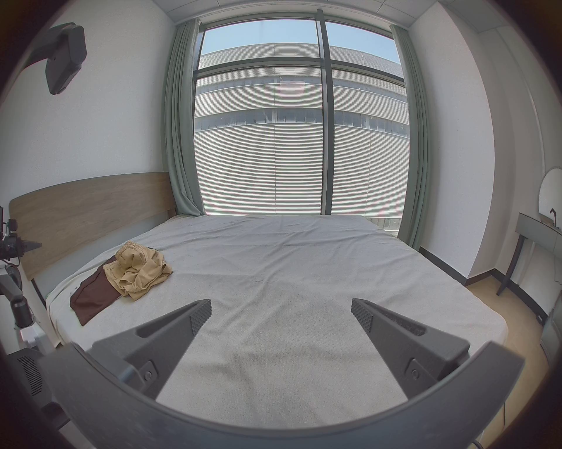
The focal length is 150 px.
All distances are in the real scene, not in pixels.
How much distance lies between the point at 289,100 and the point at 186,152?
114.4 cm

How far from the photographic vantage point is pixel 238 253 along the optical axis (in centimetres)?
72.6

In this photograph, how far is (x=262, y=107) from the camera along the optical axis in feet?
4.207

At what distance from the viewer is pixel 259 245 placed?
81.7 cm

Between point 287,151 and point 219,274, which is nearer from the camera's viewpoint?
point 219,274

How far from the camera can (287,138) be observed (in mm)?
1387

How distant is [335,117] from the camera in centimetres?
122.4

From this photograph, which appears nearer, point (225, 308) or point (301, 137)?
point (225, 308)

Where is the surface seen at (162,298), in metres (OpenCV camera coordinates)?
(-0.409, 0.255, 0.409)

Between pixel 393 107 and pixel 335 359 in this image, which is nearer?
pixel 335 359

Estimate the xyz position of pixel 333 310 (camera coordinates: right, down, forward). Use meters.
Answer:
(0.151, 0.246, 0.385)

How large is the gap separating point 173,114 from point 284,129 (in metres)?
1.138

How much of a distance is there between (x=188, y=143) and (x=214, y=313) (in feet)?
4.984

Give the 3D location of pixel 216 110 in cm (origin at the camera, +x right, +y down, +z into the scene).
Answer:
(-66.4, -117.9, 126.9)

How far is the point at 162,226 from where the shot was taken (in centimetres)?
108.8

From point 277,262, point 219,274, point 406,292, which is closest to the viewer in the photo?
point 406,292

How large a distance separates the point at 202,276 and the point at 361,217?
1.402 metres

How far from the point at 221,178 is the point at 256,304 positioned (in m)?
1.379

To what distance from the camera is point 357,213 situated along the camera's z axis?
1480 mm

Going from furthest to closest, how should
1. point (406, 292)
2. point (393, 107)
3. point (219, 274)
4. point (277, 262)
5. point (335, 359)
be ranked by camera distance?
point (393, 107)
point (277, 262)
point (219, 274)
point (406, 292)
point (335, 359)

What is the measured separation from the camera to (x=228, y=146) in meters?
1.381

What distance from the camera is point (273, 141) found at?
1.392 metres

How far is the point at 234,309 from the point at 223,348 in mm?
126
